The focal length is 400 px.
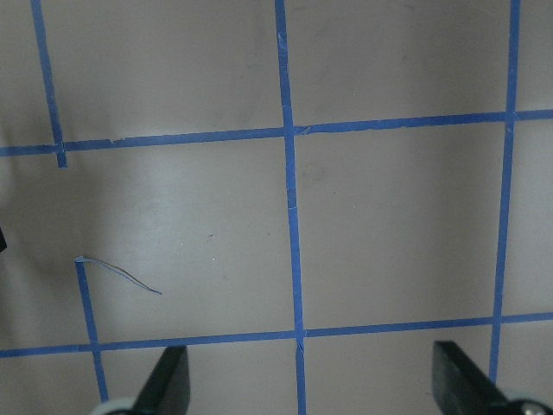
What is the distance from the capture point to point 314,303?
47.6 centimetres

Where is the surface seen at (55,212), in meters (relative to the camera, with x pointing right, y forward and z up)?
(-0.248, 0.446, -0.005)

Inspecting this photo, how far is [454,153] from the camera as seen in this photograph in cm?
43.8

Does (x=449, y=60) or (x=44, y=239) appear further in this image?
(x=44, y=239)

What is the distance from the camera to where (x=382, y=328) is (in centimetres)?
48.5

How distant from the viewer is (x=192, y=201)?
0.446m

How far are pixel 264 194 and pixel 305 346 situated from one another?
0.639 ft

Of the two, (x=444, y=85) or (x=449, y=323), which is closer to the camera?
(x=444, y=85)

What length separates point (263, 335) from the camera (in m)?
0.485

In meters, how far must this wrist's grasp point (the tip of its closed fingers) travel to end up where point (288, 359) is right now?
0.357

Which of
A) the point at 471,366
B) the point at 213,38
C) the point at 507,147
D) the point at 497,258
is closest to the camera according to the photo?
the point at 471,366

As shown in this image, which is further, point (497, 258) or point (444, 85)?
point (497, 258)

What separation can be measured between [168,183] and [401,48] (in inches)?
11.20

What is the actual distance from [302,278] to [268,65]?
9.43 inches

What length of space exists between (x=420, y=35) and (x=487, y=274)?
28.0cm

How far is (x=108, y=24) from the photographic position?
0.404m

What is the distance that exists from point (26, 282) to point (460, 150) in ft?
1.685

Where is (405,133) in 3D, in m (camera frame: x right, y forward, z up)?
(0.137, 0.433, 0.080)

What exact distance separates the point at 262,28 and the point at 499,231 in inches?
13.57

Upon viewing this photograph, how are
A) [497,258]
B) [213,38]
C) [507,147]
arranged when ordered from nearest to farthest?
[213,38], [507,147], [497,258]

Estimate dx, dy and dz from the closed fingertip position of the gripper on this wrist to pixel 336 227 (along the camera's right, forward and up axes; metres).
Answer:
(0.054, 0.296, 0.035)

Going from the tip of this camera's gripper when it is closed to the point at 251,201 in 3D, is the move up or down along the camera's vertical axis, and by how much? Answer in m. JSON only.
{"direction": "up", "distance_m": 0.064}

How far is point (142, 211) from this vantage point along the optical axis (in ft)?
1.469

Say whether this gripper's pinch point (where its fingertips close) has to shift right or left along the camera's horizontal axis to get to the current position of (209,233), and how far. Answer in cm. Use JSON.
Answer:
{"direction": "left", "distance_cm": 9.0}

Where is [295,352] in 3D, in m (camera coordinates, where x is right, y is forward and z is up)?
(0.021, 0.491, -0.177)

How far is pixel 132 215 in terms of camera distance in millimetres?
449

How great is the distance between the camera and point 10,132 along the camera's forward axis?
0.426 meters
